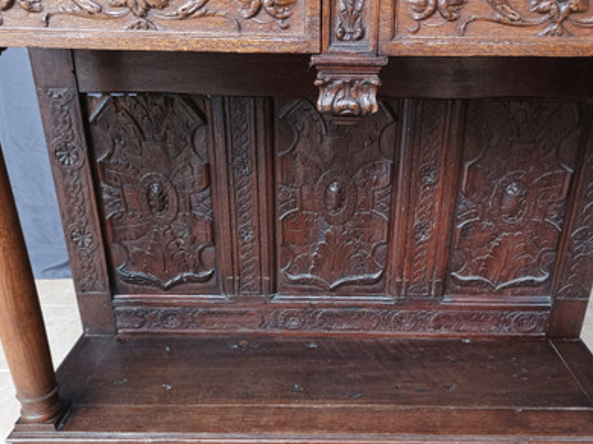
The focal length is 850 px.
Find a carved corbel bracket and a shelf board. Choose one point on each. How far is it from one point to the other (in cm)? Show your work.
Carved corbel bracket: pixel (348, 84), depth ≈ 117.7 cm
Shelf board: pixel (330, 415), depth ≈ 145.7 cm
Gap in the image plane ≈ 50.6 cm
Depth gap = 145.7 − 117.7 = 28.0 cm
Distance = √(gap in the image plane² + depth gap²) = √(50.6² + 28.0²) = 57.8 cm
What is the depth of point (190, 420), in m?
1.438
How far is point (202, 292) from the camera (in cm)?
168.2
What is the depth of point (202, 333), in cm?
169.0
